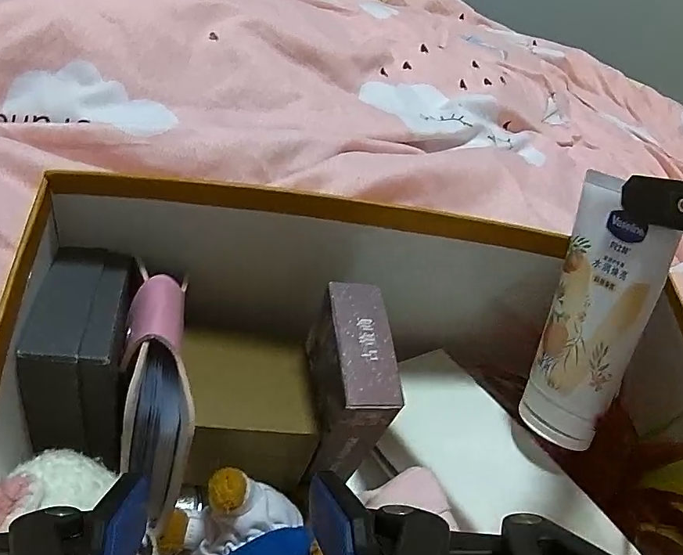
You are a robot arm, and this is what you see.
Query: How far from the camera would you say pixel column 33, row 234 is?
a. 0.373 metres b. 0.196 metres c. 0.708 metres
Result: b. 0.196 metres
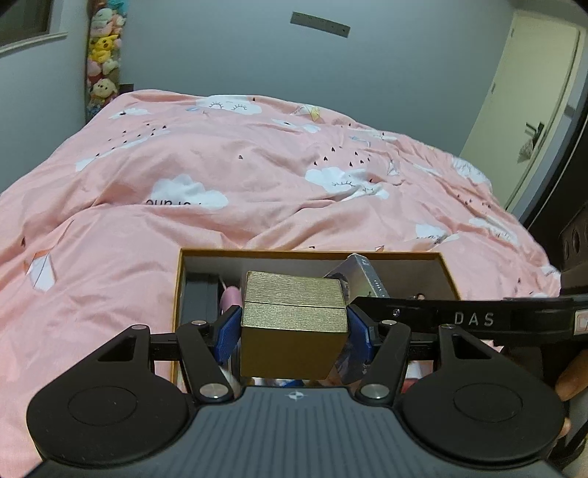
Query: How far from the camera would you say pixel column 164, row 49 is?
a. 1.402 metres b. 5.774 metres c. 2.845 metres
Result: a. 1.402 metres
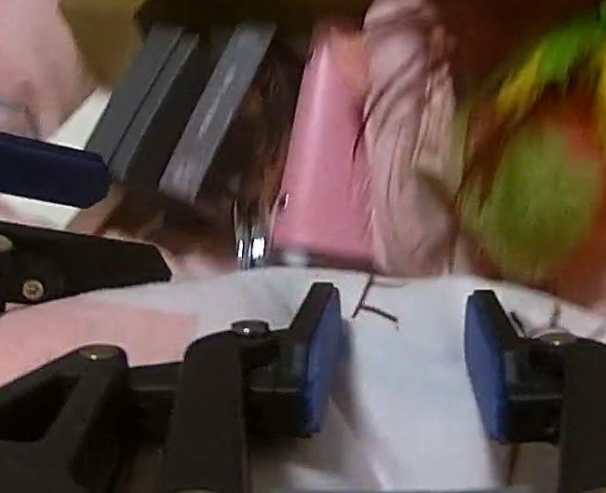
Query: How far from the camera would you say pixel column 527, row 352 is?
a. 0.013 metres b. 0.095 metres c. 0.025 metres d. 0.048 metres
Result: b. 0.095 metres
